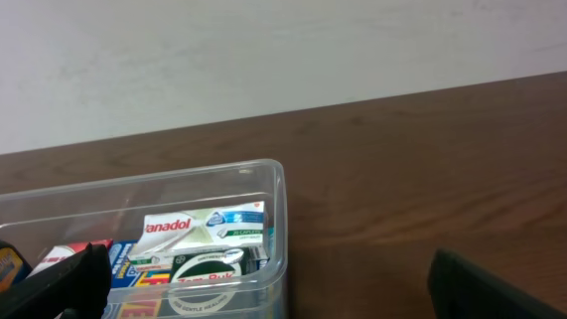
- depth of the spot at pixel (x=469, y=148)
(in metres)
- 0.427 m
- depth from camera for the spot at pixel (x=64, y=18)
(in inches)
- 20.2 in
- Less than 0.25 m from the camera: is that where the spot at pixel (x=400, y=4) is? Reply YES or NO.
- NO
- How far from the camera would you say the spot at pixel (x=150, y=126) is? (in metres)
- 0.619 m
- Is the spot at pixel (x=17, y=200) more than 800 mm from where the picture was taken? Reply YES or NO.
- NO
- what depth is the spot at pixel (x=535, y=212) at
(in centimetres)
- 32.0 cm
